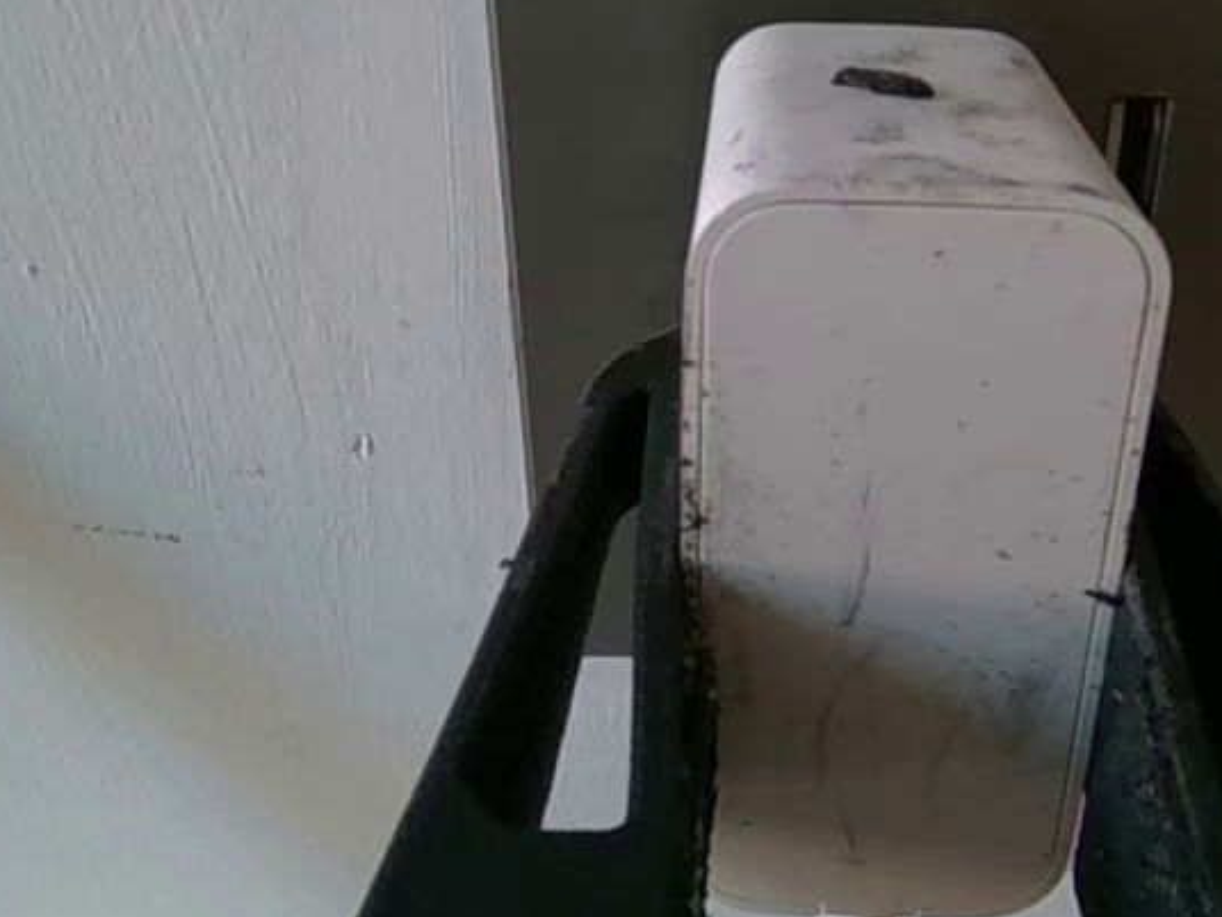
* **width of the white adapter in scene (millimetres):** 29
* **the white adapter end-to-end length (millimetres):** 70
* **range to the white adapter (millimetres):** 90
